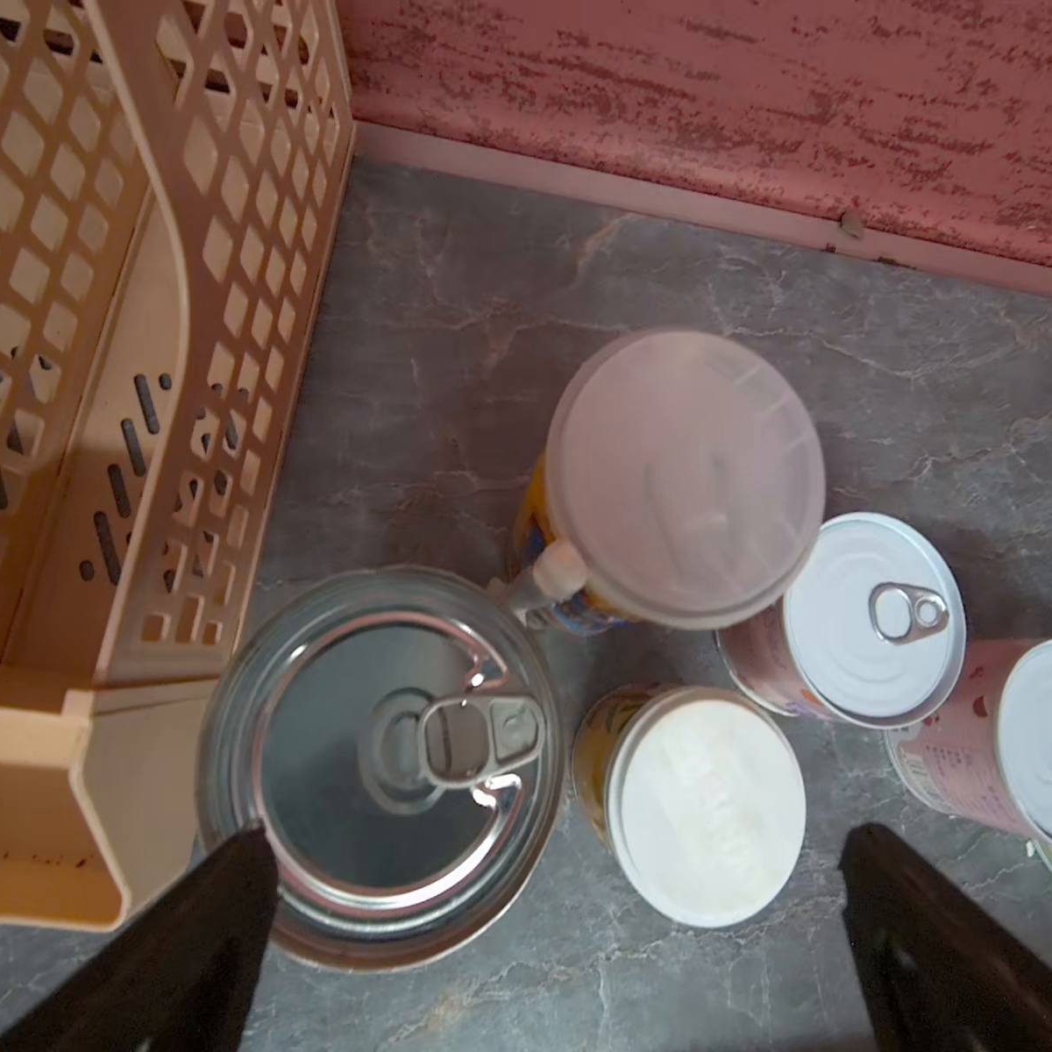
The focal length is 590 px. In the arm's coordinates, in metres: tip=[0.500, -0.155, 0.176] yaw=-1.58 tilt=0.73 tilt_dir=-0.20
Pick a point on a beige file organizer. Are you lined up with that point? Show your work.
Beige file organizer: pixel (35, 191)
Where the gripper would land if it went straight down: (524, 794)
Error right in the image ≈ -0.168 m
Error up in the image ≈ 0.182 m
Image right, in the arm's axes = (cos(yaw), sin(yaw)) = (cos(-1.58), sin(-1.58)) = (-0.009, -1.000)
Image up, in the arm's axes = (-sin(yaw), cos(yaw)) = (1.000, -0.009)
Move = error right × image right + error up × image up = -0.168 × (-0.009, -1.000) + 0.182 × (1.000, -0.009) = (0.184, 0.166) m
Goal = tip + move = (0.500, -0.155) + (0.184, 0.166) = (0.684, 0.011) m
Length of the move = √(0.184² + 0.166²) = 0.248 m
Lined up (within 0.02 m)? 0.248 ≥ 0.02, so no
